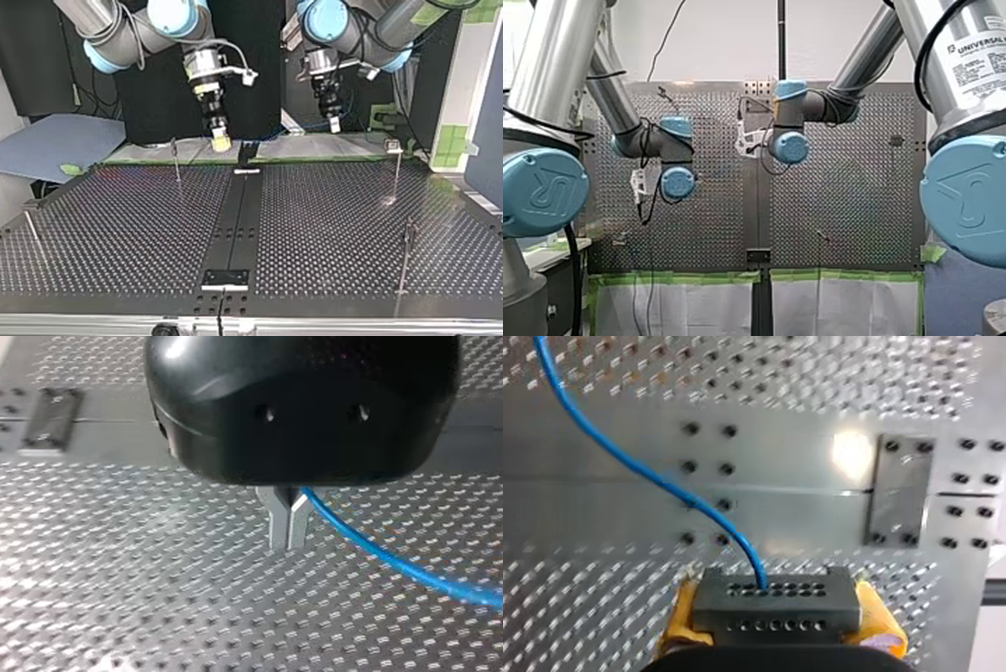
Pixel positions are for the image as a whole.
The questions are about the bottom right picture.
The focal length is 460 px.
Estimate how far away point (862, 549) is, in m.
0.421
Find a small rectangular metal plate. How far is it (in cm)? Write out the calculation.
Location: (900, 490)
Edge pixels: (889, 547), (907, 436)
Size in the image = sqrt((907 - 889)^2 + (547 - 436)^2) = 112 px
True size: about 9.8 cm
Distance from the camera = focal length * true size / size in the image = 460 * 9.8 / 112 = 40.2 cm
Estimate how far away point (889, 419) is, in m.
0.395
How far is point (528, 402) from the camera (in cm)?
34.9
